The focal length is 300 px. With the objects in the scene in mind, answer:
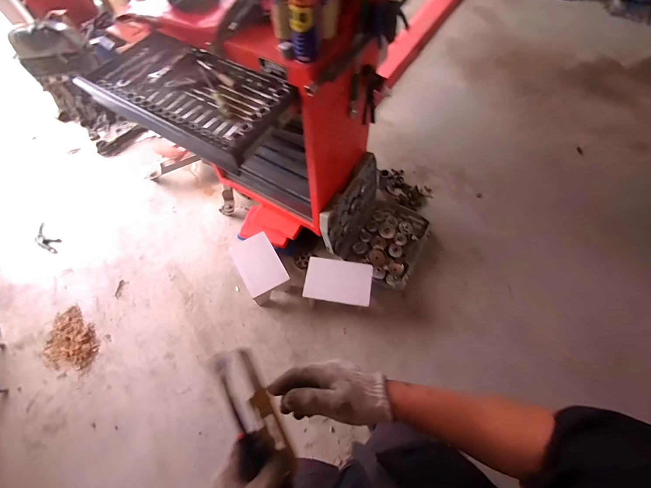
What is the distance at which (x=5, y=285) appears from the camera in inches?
65.00

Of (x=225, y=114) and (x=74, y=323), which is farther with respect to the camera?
(x=74, y=323)

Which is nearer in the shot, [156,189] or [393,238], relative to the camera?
[393,238]

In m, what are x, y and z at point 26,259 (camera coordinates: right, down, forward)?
(-1.714, 0.086, 1.717)

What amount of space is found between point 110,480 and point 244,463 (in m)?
1.364

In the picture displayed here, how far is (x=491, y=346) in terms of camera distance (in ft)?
4.729

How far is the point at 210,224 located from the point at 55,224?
95.7 centimetres

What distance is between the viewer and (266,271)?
57.45 inches

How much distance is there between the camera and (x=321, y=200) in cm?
133.7

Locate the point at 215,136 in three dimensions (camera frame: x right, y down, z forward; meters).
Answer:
(-0.290, -0.283, 0.789)

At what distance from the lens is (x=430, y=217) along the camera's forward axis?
1.777 meters

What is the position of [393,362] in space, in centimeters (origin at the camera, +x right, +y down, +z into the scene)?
(31.9, 55.8, 140.3)

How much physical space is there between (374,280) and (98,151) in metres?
2.060

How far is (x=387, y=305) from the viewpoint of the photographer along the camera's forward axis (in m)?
1.507

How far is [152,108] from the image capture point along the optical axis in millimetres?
846

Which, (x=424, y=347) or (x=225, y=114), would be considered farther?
(x=424, y=347)

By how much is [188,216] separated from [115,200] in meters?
0.514

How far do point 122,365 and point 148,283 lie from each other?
0.412 meters

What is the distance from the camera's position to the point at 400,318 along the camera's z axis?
4.922 feet

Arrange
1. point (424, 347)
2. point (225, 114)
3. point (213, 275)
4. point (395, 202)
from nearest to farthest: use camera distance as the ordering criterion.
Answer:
point (225, 114) < point (424, 347) < point (213, 275) < point (395, 202)

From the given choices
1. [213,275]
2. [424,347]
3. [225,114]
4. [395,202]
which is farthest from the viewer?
[395,202]

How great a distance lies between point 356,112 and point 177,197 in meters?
1.342

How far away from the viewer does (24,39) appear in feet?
5.769
